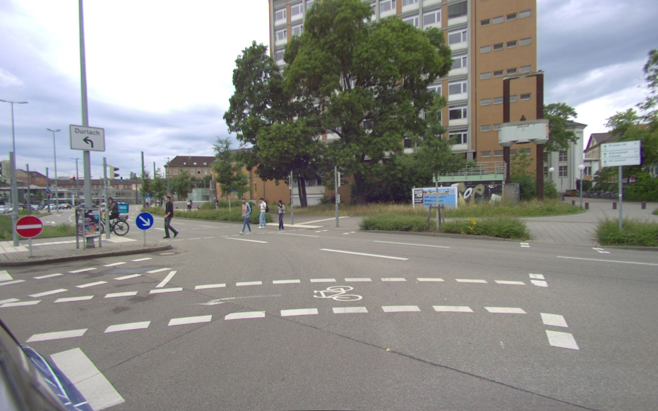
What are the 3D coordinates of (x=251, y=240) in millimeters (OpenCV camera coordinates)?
(-3170, 1528, 14984)

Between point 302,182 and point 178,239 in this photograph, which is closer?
point 178,239

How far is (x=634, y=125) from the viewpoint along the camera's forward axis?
130ft

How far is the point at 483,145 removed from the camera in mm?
48821

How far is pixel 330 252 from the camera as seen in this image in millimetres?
10842

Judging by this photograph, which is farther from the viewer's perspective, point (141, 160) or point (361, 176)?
point (141, 160)

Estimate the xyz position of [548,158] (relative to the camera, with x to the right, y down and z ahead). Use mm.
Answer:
(52430, -10323, 79652)

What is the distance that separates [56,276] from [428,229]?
1355 centimetres

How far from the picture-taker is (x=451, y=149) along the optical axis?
1436 cm

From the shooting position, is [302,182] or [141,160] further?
[141,160]

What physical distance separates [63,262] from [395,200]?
32257 millimetres

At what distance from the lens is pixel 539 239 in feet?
43.9

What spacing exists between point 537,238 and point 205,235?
1509cm

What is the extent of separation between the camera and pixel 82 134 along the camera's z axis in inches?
425

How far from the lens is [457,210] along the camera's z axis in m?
22.4

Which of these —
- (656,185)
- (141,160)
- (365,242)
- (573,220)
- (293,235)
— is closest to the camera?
(365,242)

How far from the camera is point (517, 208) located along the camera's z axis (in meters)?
21.6

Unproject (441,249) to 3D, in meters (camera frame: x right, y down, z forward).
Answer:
(3.96, 1.46, 11.51)

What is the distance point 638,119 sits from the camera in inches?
1580

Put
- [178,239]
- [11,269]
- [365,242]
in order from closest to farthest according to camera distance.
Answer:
[11,269], [365,242], [178,239]

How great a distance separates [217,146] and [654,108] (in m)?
40.6

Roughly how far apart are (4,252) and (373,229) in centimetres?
1442

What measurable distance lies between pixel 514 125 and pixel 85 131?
2928cm
